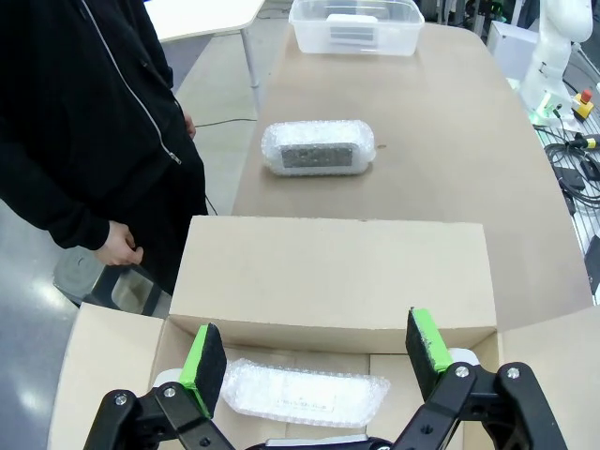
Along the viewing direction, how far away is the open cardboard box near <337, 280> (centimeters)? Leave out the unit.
33.8
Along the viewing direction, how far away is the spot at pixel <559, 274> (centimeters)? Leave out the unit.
42.1
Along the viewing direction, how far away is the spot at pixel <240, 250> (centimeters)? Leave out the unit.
36.4
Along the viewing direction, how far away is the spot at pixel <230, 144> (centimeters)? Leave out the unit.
196.6
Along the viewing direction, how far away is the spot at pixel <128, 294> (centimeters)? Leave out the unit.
141.8
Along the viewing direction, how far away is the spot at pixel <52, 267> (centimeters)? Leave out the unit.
160.5
